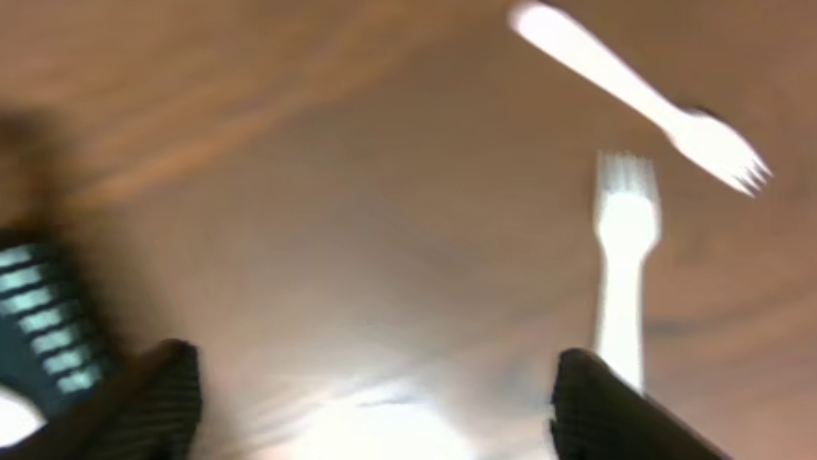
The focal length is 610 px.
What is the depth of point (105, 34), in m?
0.360
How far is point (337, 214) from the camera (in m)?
0.354
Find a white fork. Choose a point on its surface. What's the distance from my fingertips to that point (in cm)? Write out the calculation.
Where the fingertips would meet: at (370, 392), depth ~ 9.5 cm
White fork: at (703, 137), depth ~ 34.0 cm
Forward = object depth - fingertip depth = 34.0 - 9.5 = 24.5 cm
Right of the fingertips ~ 18.7 cm
Down from the fingertips ~ -5.3 cm
Total distance = sqrt(forward**2 + right**2 + down**2) = sqrt(24.5**2 + 18.7**2 + (-5.3)**2) = 31.3 cm
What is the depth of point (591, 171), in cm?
34.4
